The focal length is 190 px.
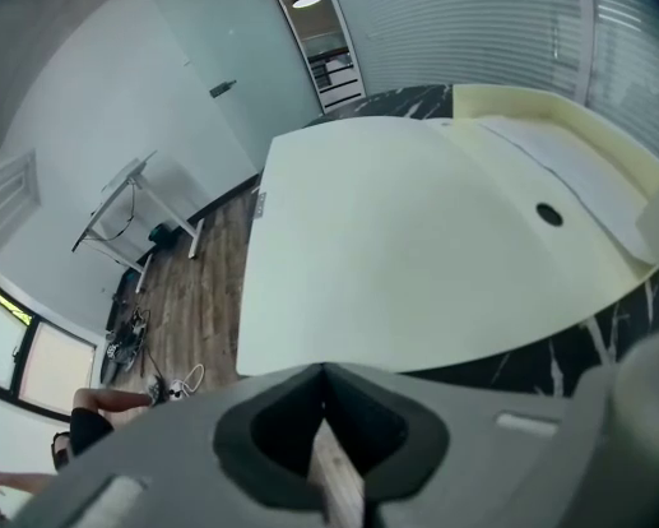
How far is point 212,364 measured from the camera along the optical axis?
866 millimetres

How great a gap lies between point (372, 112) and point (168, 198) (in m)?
2.147

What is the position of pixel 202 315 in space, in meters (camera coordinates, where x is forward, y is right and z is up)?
(1.082, -0.833, -0.340)

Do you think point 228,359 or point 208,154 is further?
point 208,154

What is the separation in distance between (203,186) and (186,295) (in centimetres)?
115.0

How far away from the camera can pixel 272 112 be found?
142.3 centimetres

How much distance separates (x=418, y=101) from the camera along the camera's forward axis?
0.378m

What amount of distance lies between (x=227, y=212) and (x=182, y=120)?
963 mm

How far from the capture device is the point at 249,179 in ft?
6.018

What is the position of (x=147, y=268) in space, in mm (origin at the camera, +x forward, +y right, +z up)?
(1705, -2128, -41)

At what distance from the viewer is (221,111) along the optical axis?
121.8 centimetres

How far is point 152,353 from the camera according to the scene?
101.0cm

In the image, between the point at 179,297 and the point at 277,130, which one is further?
the point at 277,130

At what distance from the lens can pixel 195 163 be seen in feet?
4.865

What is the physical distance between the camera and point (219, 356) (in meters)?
0.882

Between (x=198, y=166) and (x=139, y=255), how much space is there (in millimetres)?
1417

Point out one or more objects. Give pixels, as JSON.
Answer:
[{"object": "white desk", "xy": [119, 191]}, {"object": "folder", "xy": [409, 240]}]

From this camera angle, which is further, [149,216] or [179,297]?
[149,216]
